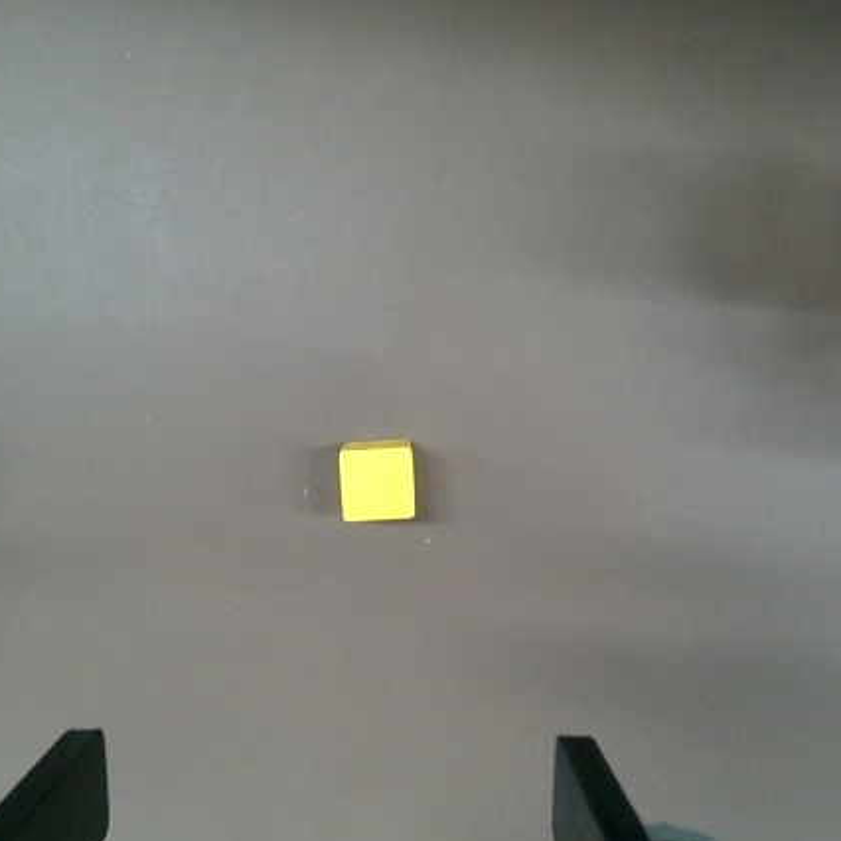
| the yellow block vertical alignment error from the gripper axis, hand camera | Up by 14 mm. |
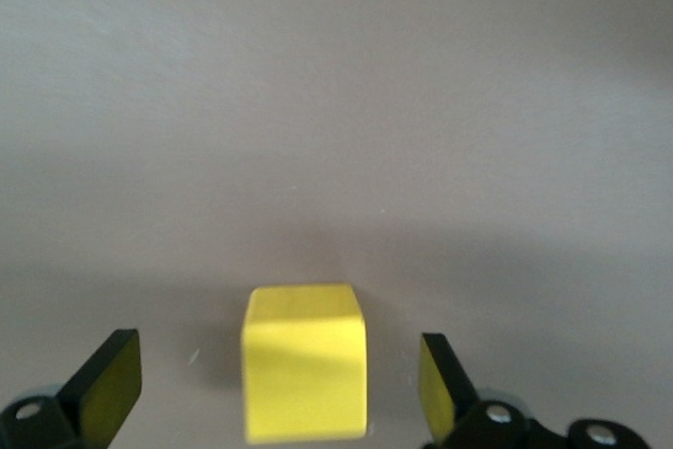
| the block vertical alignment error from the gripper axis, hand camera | Down by 20 mm. |
